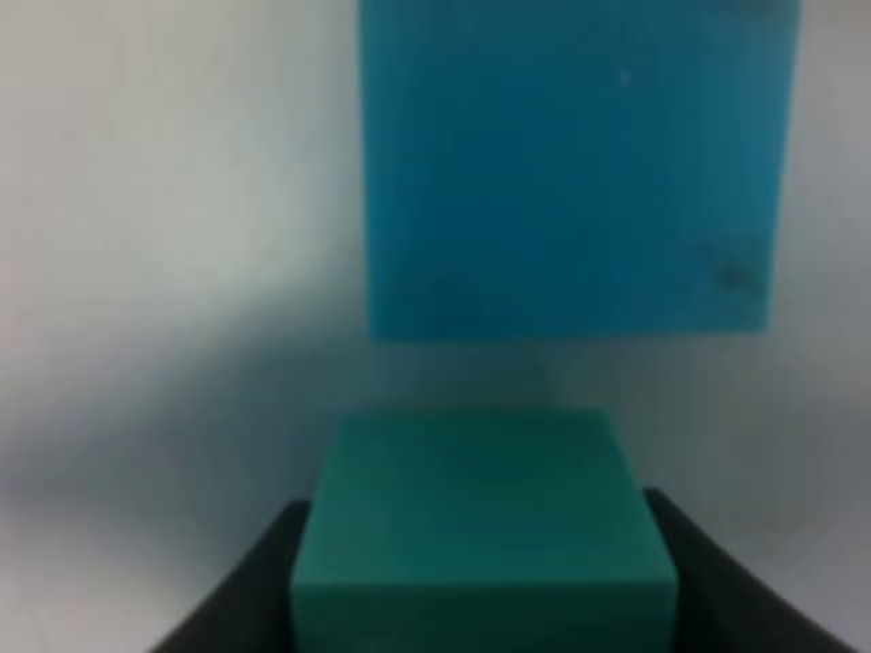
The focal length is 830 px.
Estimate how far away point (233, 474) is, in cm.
12.7
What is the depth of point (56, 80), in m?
0.112
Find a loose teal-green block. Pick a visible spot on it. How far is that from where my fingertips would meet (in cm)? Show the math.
Where the fingertips would meet: pixel (455, 533), depth ≈ 12.0 cm
Loose teal-green block: pixel (483, 524), depth ≈ 9.3 cm
Ahead = object depth - fingertip depth = 9.3 - 12.0 = -2.7 cm
Right of the fingertips ≈ 0.3 cm
Down from the fingertips ≈ -0.8 cm
Distance = √(ahead² + right² + down²) = √((-2.7)² + 0.3² + (-0.8)²) = 2.8 cm
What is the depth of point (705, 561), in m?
0.097
